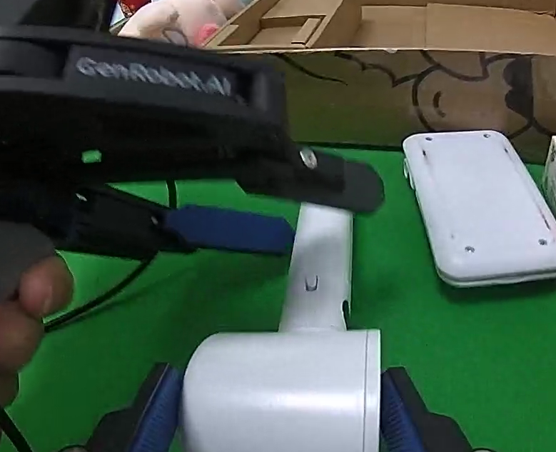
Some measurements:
- the spot at pixel column 434, row 228 further from lens than the spot at pixel column 330, row 358
True or false?
- True.
- I'm wondering how far the white hair dryer at pixel column 282, row 417 is from the spot at pixel column 42, row 355. Give it in centimetres. Roughly is fine. Tell me briefly.
- They're about 16 cm apart.
- i need the depth for the spot at pixel column 365, row 116
Give it in centimetres. Roughly is fine. Tell me briefly.
- I'd estimate 25 cm.
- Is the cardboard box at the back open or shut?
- Open at the top
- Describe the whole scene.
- A black gripper labelled GenRobot.AI reaches in from the left over a green surface, with a person's fingers visible at the left edge. A white object with a thick round body and a narrow handle lies in front, and a flat white device with rounded corners lies to the right. Behind them is a cardboard box with black line drawings on its side, and something pink and plush is at the top left.
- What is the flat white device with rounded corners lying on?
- It is lying on the green surface.
- Tell me how far into the scene the white hair dryer at pixel column 282, row 417 sits, measured from the camera. Give it in centimetres. Roughly is fine. Tell me briefly.
- That's 10 cm.
